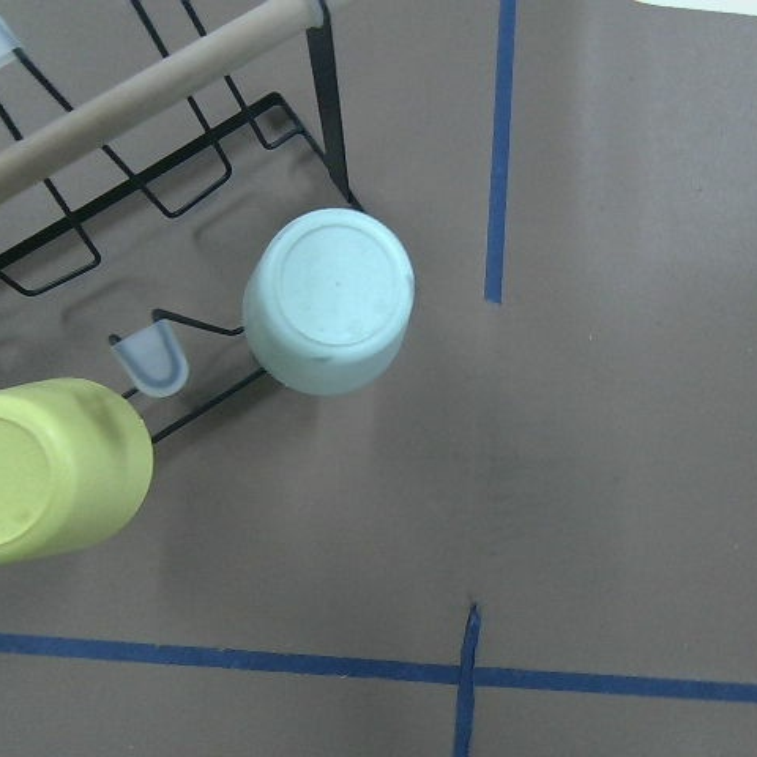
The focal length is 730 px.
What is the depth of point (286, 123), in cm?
43.1
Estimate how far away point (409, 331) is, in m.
0.420
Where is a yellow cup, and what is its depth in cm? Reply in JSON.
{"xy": [24, 469], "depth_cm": 24.7}
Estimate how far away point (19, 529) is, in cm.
24.5
